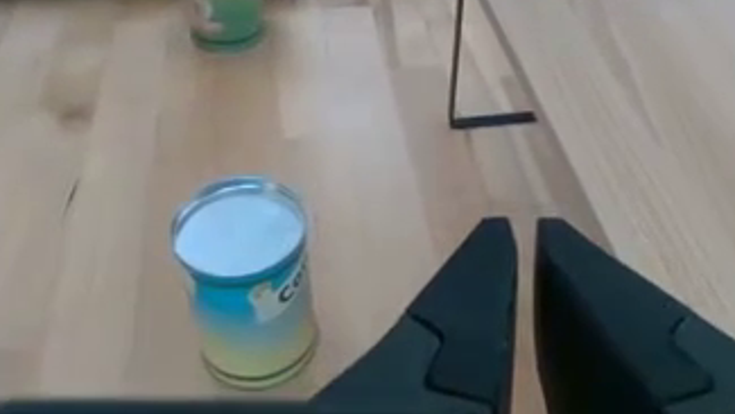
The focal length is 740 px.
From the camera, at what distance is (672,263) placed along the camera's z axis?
0.958 feet

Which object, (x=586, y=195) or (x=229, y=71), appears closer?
(x=586, y=195)

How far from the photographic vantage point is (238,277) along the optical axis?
361 millimetres

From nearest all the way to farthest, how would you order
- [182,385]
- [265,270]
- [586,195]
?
1. [586,195]
2. [265,270]
3. [182,385]

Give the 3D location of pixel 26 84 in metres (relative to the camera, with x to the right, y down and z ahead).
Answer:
(-0.279, -0.102, 0.621)

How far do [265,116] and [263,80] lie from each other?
0.163 feet

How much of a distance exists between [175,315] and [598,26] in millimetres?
307

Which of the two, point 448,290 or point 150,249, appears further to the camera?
point 150,249

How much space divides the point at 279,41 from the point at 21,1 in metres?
0.259

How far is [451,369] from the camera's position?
0.210 ft

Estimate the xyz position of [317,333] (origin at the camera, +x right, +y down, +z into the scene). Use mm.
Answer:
(-28, 73, 445)

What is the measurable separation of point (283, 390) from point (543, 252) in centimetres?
35.0

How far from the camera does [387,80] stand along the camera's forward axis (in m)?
0.627

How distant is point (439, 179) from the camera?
0.540 m

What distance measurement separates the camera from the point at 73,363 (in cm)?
43.9

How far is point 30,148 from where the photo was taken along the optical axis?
56.7 cm

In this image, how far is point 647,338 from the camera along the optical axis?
0.068 m

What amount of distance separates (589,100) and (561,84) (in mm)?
18

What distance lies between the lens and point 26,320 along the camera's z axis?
18.08 inches

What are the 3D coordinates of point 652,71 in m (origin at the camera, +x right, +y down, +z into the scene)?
(0.157, -0.074, 0.384)

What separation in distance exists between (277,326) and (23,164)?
0.276 m

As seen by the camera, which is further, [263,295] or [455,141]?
[455,141]

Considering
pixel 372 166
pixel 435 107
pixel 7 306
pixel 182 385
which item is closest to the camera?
pixel 182 385
